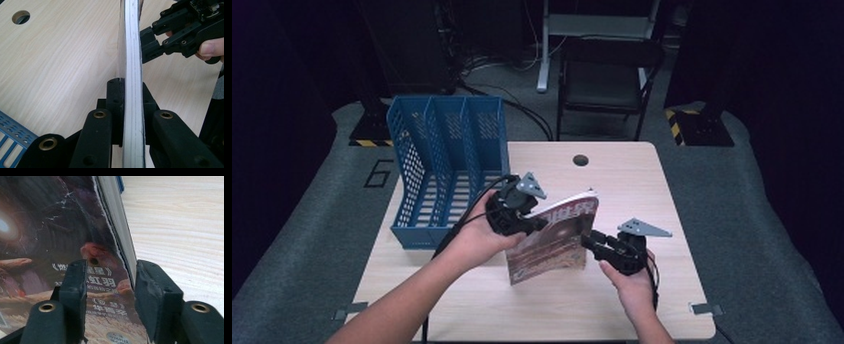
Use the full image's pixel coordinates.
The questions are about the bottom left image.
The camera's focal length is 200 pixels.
Query: In three-dimensional space, how far apart are the point at x=107, y=207 and the point at x=212, y=255? Tell me briefly.
Result: Approximately 216 mm.
Query: quick check: the point at x=58, y=223 or the point at x=212, y=255 closer to cam? Tell me briefly.
Result: the point at x=58, y=223
Query: How far are the point at x=164, y=304 and the point at x=112, y=286 from each other? Tell me briefly.
Result: 31 mm or so.
Query: What's the as-the-crow-flies distance from the point at x=24, y=247 to the point at x=51, y=214? Tell me briefly.
Result: About 33 mm, straight-line.
Query: Estimate the camera's range to the point at x=24, y=247. Answer in a sentence.
Result: It's 103 mm away.
Query: Give the depth of the point at x=112, y=286 relative to the camera. Tell me briefly.
Result: About 98 mm from the camera.
Query: How far does the camera sit from the point at x=164, y=304? Answer in a sentence.
Result: I'd estimate 72 mm.
